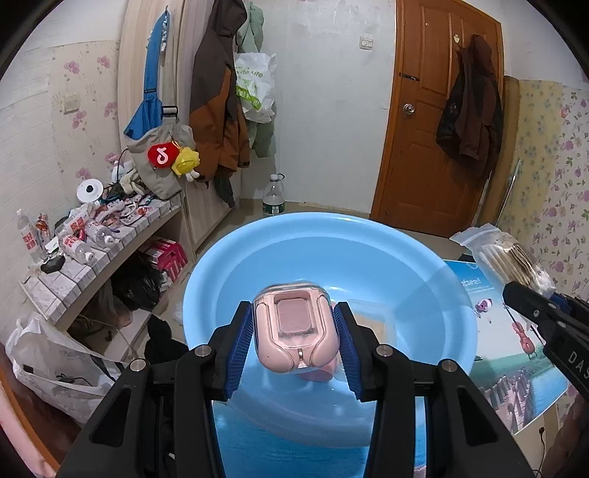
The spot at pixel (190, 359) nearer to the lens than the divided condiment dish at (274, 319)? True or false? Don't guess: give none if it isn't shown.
none
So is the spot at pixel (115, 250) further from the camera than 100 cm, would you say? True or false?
False.
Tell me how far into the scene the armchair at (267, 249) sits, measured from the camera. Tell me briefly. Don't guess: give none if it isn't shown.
none
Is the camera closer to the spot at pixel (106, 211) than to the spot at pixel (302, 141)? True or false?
True.
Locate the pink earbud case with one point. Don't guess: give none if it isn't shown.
(295, 327)
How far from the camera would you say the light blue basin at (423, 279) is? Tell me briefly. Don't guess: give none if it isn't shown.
It's about 22.3 cm away.
